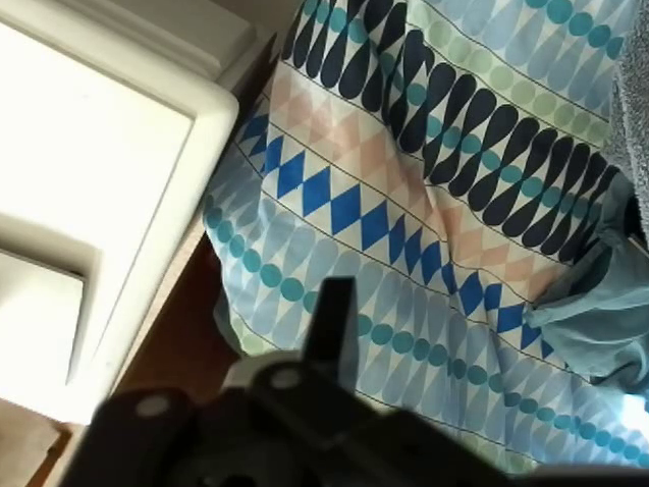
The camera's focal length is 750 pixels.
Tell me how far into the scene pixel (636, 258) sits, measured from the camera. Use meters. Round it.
0.55
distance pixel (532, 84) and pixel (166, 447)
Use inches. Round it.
18
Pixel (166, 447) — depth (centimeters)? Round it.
10
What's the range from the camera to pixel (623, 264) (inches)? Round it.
22
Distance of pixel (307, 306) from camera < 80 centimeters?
yes
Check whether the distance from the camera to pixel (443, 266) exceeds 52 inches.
no
